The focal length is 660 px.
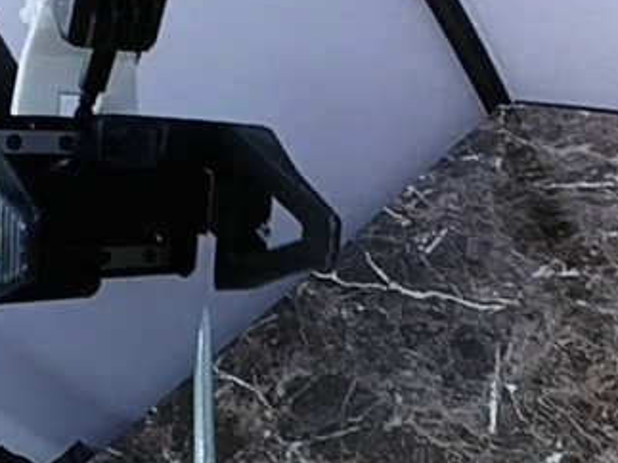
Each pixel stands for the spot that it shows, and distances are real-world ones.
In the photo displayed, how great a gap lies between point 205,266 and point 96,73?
0.557 metres

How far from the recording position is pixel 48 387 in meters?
0.714

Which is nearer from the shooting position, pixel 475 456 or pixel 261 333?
pixel 475 456

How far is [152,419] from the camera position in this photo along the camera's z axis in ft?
2.314

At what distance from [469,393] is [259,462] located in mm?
197

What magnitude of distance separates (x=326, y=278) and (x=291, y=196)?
21.04 inches

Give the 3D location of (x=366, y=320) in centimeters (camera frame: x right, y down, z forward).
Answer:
(5.7, 8.7, 64.3)

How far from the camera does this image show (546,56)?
76.7cm

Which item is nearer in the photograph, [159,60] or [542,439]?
[542,439]

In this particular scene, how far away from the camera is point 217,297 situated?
0.784 meters

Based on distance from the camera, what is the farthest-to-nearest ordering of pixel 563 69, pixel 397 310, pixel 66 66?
pixel 563 69
pixel 397 310
pixel 66 66

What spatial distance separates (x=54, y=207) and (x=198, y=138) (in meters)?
0.061

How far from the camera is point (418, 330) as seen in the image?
584 mm

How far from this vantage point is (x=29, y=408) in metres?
0.710

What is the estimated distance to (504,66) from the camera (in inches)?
33.64

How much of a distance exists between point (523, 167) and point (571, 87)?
0.151m

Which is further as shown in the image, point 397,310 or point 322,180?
point 322,180

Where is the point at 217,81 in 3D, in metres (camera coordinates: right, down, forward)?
(-0.102, -0.175, 0.743)

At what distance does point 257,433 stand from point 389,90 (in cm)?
47.4

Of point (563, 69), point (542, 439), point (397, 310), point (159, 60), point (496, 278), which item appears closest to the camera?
point (542, 439)

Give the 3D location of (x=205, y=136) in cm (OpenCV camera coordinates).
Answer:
(-3.9, -3.7, 25.0)

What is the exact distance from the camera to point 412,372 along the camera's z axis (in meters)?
0.544

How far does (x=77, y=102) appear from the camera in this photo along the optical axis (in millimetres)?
234
